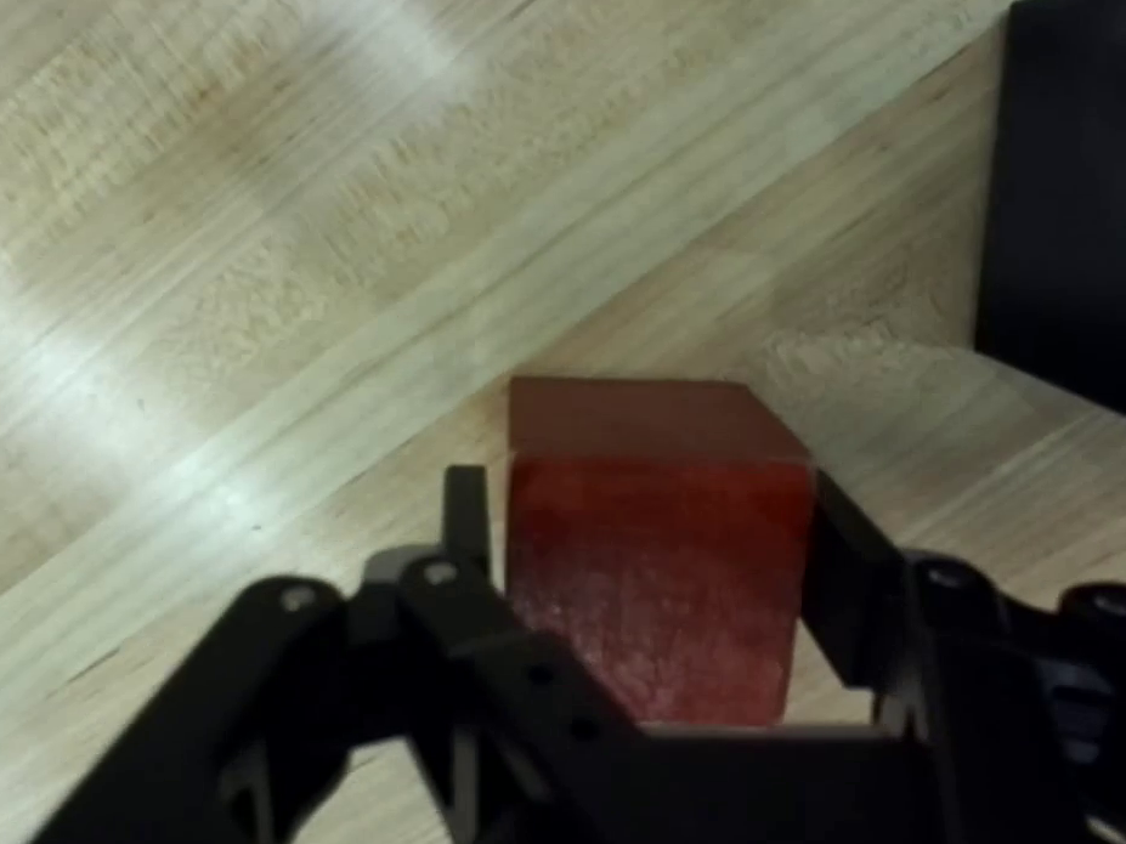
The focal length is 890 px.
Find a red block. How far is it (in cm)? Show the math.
Position in the image: (656, 593)
Edge pixels: (506, 546), (807, 556)
Apparent size = √((807 − 506)² + (556 − 546)²) = 301 px
Actual size ≈ 5.0 cm
Depth = focal length × actual size / apparent size = 890 × 5.0 / 301 = 14.8 cm
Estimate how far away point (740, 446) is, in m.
0.15
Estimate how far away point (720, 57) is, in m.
0.17
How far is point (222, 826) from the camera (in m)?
0.08
